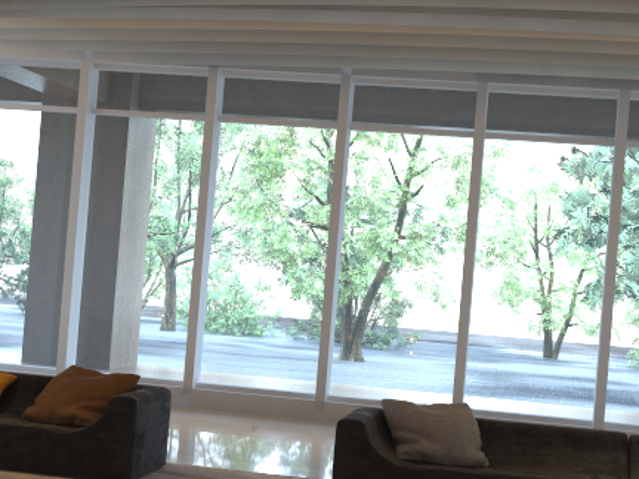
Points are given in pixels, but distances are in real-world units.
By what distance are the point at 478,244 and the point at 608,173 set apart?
1458 millimetres

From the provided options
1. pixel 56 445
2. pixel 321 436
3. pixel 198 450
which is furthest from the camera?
pixel 321 436

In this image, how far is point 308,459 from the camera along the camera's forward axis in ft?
34.4

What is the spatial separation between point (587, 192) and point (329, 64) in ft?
9.40

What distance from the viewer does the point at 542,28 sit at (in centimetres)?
1018

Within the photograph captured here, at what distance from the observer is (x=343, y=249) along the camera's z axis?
44.1 ft

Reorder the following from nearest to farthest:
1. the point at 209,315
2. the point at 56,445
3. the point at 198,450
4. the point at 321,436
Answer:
the point at 56,445
the point at 198,450
the point at 321,436
the point at 209,315

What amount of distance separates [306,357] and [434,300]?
143 cm

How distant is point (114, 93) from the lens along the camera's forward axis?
547 inches

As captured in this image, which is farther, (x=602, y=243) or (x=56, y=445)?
(x=602, y=243)

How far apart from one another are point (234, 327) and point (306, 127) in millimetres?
2196

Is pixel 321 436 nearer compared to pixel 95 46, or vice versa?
pixel 321 436

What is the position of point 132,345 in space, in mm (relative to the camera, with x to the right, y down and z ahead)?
(-1967, 1113, 13754)

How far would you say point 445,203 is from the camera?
13.3m

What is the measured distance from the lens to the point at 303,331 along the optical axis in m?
13.5

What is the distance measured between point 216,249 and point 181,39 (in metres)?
2.20

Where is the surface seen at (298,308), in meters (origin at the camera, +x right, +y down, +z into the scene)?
(-0.22, 0.71, 13.48)

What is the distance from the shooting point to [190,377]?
13.4 m

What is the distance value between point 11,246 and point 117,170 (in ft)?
4.67

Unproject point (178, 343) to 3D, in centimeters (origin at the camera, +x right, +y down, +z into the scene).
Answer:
(-148, 109, 1367)

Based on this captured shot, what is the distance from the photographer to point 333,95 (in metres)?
13.5

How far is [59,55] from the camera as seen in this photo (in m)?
13.8
